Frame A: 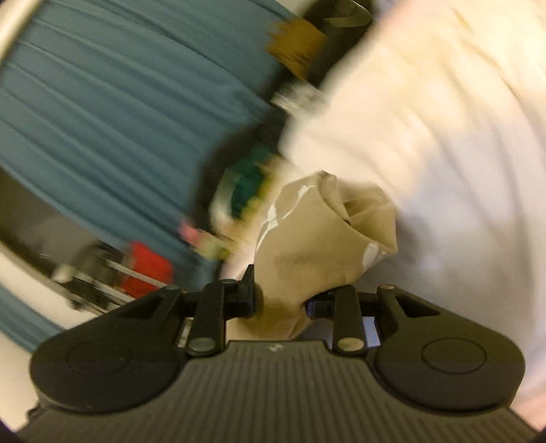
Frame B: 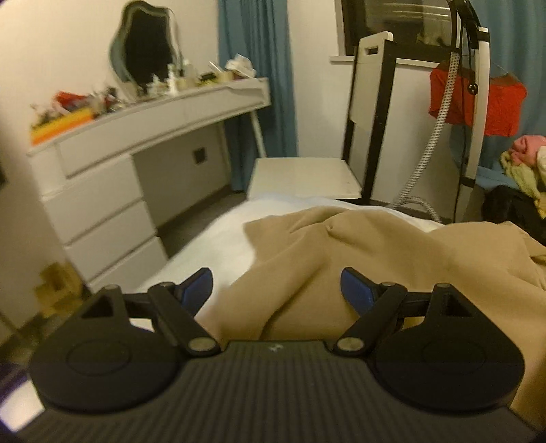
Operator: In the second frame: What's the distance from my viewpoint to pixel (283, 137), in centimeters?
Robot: 143.2 cm
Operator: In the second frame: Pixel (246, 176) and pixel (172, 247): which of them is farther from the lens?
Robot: pixel (246, 176)
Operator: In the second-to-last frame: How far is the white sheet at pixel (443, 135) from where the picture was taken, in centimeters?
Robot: 18.5 cm
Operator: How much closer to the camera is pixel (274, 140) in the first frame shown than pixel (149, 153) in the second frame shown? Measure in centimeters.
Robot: 19.6 cm
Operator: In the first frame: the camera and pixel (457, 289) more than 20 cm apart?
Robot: no
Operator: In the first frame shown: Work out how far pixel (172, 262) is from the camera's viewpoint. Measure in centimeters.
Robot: 130.1 cm
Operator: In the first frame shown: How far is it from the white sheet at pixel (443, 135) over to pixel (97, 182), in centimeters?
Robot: 148.9 cm
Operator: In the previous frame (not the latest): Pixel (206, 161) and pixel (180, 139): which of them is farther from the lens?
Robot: pixel (180, 139)
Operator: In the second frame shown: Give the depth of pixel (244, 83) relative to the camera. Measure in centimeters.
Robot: 109.8 cm
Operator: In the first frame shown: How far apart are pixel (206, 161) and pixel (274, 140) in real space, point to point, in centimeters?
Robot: 29.7 cm
